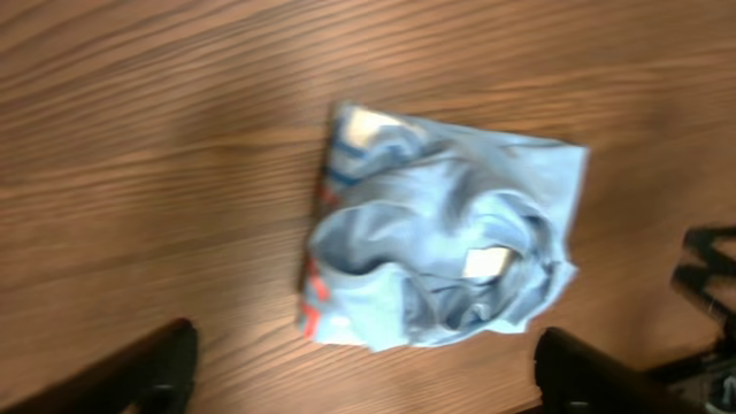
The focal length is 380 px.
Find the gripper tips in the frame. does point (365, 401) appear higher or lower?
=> Point (365, 401) is lower in the frame.
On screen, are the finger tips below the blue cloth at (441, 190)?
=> Yes.
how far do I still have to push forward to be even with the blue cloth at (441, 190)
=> Depth-wise, along the approach, the blue cloth lies in front of the fingers by 0.174 m.
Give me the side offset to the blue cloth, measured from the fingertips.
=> To be in line with the blue cloth, the fingertips should slide 0.051 m to the right.
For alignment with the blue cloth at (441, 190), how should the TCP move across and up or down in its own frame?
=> The alignment correction needed for the blue cloth at (441, 190) in the end effector's frame is 0.051 m to the right and 0.034 m down.
